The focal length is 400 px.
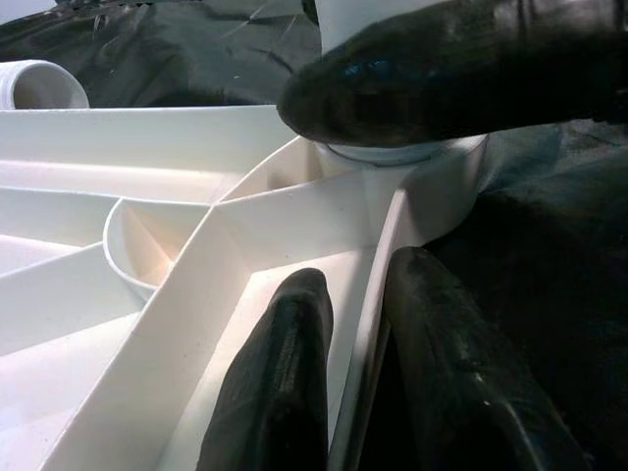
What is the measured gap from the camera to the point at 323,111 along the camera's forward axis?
0.09 metres

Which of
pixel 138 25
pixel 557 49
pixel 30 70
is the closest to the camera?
pixel 557 49

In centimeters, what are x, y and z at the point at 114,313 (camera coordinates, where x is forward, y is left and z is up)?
(14.5, 7.6, -2.9)

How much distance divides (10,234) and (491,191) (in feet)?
0.69

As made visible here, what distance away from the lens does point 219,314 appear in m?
0.13

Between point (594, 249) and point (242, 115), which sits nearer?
point (594, 249)

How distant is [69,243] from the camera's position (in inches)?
6.76

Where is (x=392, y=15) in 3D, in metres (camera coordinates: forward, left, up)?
(0.081, -0.015, 0.045)

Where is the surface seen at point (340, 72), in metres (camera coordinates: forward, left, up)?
(0.082, -0.004, 0.034)

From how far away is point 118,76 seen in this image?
0.31 metres

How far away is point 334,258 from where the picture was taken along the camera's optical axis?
141 mm

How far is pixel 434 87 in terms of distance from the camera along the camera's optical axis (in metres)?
0.07

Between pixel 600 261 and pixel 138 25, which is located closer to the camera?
pixel 600 261

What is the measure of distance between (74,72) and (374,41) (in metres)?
0.34

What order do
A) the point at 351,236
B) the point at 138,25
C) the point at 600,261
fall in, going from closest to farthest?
the point at 600,261, the point at 351,236, the point at 138,25

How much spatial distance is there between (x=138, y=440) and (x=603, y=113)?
13.0 centimetres

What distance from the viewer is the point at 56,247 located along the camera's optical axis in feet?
0.57

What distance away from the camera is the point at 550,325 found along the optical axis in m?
0.09

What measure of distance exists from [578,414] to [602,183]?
75 mm

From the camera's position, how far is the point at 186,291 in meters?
0.12

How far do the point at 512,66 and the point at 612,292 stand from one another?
0.205 feet

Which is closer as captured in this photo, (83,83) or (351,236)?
(351,236)

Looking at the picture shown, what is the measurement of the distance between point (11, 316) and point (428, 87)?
163 millimetres
